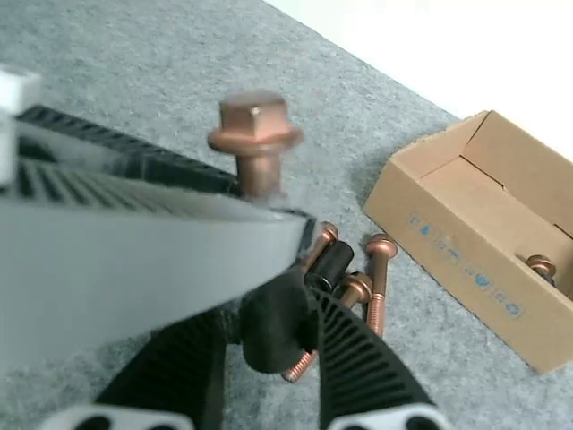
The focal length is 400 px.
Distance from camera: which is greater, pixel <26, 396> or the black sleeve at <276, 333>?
pixel <26, 396>
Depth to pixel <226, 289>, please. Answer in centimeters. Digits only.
7.1
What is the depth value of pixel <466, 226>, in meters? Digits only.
0.235
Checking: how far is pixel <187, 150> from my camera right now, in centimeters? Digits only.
28.8
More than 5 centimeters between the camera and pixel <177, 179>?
yes
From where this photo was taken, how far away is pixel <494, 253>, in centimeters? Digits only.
22.7
